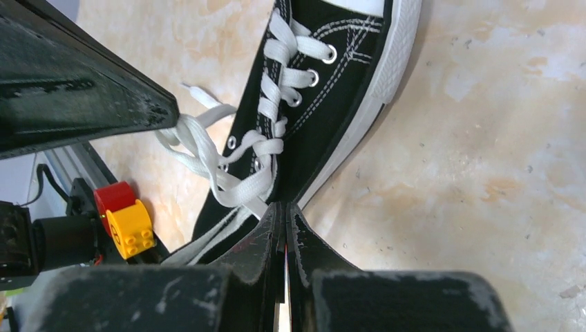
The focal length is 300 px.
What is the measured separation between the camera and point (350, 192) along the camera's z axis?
18.6 cm

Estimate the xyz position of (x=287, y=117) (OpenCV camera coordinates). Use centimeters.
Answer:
(-0.4, -3.1, 18.2)

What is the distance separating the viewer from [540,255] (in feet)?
0.432

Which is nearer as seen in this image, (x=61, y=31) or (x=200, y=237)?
(x=61, y=31)

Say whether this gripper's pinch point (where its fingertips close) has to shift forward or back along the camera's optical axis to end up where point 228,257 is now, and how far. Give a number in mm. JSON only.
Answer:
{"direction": "back", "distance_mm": 67}

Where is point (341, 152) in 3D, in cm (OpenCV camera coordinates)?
(2.8, -0.9, 17.0)

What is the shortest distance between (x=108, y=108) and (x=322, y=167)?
0.109 meters

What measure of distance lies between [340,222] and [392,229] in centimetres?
3.3

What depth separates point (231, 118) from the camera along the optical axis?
250mm

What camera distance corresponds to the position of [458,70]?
151 millimetres

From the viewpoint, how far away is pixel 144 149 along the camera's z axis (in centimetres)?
33.7

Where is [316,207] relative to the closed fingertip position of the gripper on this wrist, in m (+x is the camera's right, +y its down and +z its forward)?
(0.020, 0.006, 0.052)

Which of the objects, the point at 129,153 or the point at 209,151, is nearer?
the point at 209,151

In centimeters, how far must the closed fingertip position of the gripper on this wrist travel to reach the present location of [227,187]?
3.2

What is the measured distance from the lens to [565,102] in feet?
0.416

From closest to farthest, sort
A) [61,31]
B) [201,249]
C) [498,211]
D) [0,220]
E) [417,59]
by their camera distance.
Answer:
[61,31], [498,211], [417,59], [201,249], [0,220]

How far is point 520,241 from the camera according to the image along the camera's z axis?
13.6 cm

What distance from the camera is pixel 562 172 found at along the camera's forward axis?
0.127 meters

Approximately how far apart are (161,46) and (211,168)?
0.776 ft

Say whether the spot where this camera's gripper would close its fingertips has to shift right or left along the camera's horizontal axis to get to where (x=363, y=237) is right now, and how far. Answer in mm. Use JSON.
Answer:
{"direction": "right", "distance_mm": 46}

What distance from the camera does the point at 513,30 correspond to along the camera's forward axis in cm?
13.7

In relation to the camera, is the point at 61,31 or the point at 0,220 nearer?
the point at 61,31

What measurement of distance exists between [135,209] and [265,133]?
0.229 meters

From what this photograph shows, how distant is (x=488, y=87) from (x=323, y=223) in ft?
0.393

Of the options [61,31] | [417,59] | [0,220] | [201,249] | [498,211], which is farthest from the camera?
[0,220]

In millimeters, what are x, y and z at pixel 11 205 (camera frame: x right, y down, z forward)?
(-304, 41, 319)

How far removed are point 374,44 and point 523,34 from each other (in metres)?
0.066
